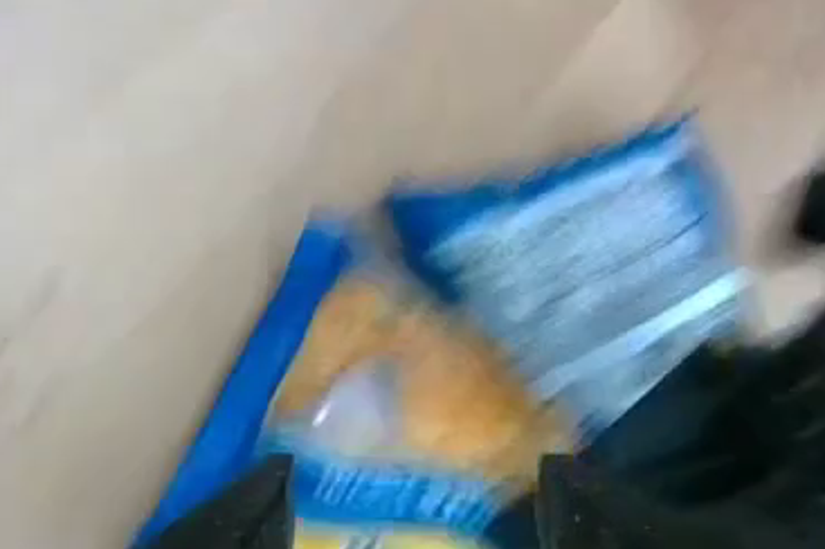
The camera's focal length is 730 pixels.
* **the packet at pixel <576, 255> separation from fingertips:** 12.4 cm
